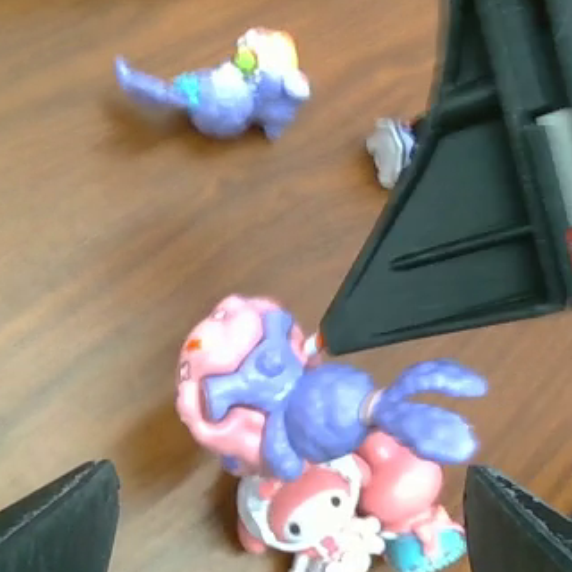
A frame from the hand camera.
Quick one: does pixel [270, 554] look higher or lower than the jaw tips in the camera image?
lower
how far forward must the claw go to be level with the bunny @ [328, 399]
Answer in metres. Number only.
0.056
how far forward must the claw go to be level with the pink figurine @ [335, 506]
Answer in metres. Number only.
0.063
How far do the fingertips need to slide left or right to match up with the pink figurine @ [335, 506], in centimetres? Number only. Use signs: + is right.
+1.1
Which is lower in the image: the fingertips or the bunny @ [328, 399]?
the fingertips
